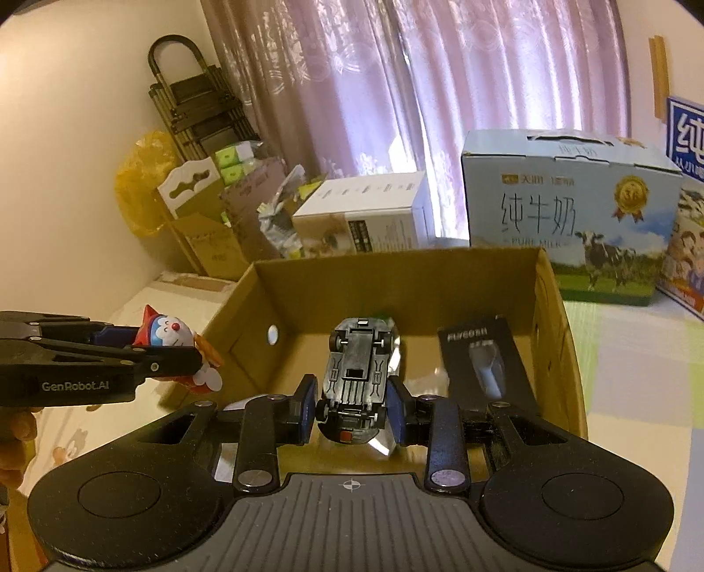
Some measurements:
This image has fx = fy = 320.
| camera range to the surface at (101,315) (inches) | 51 |
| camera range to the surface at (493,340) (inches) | 12 |
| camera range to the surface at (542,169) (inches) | 11 |
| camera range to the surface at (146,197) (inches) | 46 |
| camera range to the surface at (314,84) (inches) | 50 |
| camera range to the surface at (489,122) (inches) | 42 |
